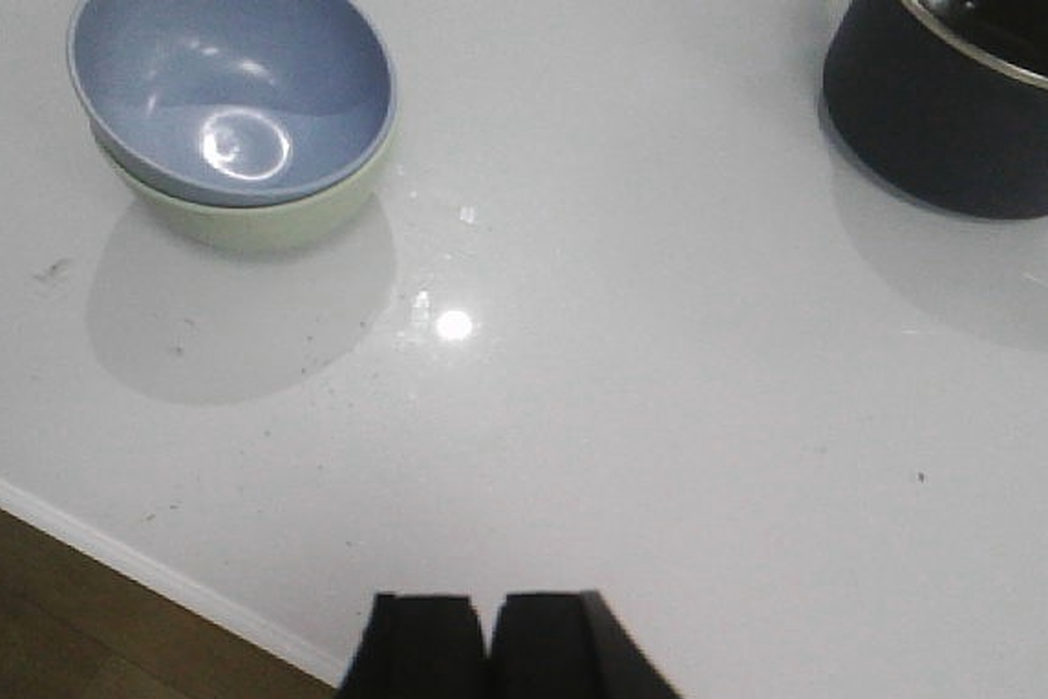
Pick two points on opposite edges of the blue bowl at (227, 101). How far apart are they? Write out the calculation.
Actual span: about 12.9 cm
Opposite edges: (83, 103), (394, 103)
Span in the image = 394 - 83 = 311 px
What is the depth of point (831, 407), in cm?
41.4
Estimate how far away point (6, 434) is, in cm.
38.1
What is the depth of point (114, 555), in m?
0.36
